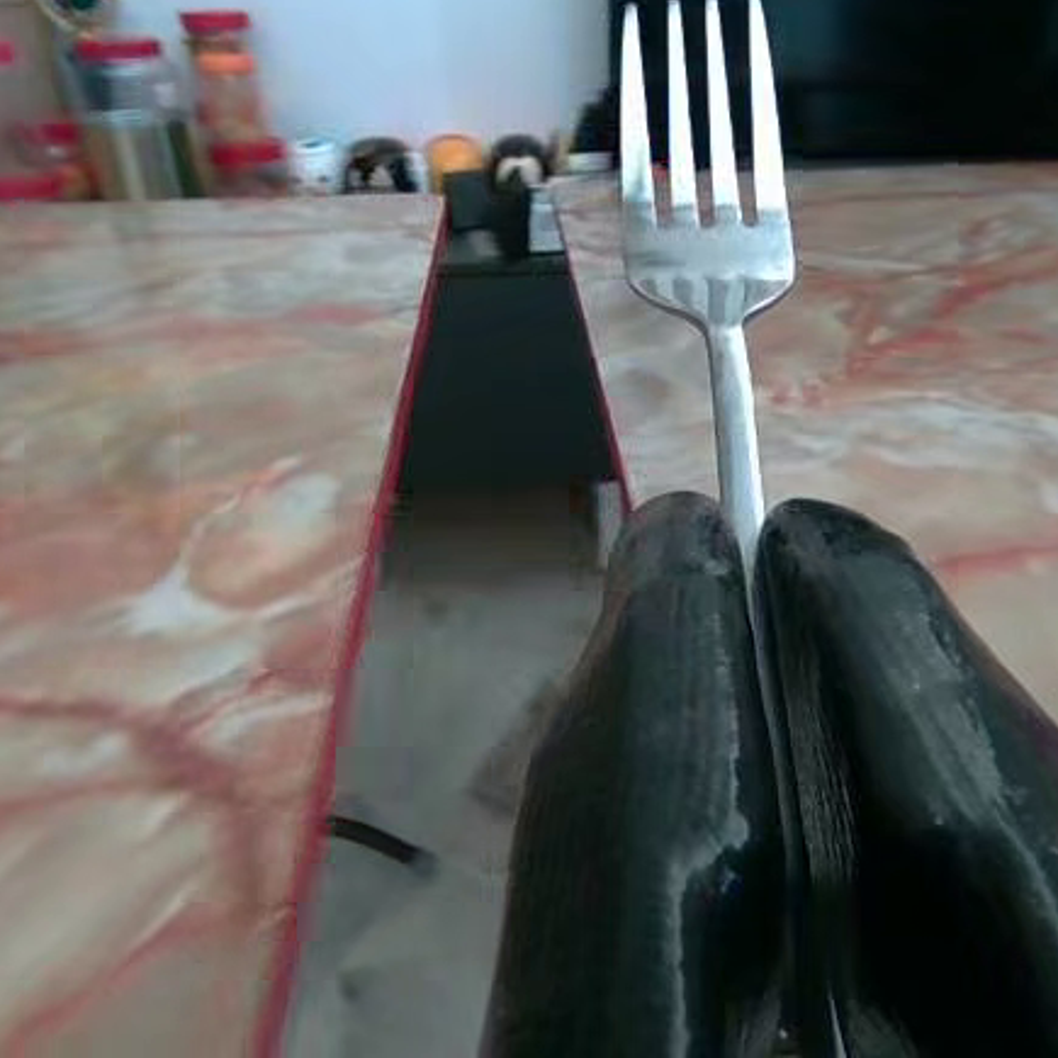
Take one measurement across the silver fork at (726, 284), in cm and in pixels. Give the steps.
Real size ≈ 2.1 cm
Opposite edges: (638, 294), (793, 278)
Size in pixels = √((793 - 638)² + (294 - 278)²) = 156 px
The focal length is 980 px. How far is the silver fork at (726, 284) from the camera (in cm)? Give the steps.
Depth = focal length × real size / size in pixels = 980 × 2.1 / 156 = 13.2 cm
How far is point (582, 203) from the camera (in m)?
0.843
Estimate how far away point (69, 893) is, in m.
0.215
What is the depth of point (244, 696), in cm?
27.0
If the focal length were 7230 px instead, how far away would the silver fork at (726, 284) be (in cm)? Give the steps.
Depth = focal length × real size / size in pixels = 7230 × 2.1 / 156 = 97.3 cm
